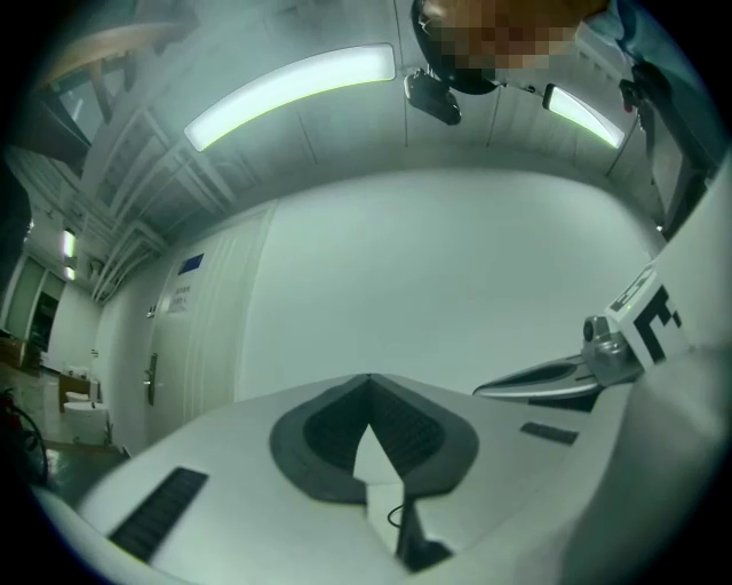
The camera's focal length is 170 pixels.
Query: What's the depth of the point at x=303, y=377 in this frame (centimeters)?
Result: 50.6 cm
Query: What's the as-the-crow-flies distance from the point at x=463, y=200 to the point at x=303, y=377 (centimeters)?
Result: 96.1 cm
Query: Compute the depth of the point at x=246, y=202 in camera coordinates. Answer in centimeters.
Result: 103.9 cm
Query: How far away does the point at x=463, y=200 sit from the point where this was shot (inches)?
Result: 26.5 in
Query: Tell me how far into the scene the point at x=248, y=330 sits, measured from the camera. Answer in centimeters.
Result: 60.7 cm
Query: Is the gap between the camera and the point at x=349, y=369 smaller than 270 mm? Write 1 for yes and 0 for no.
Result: 0
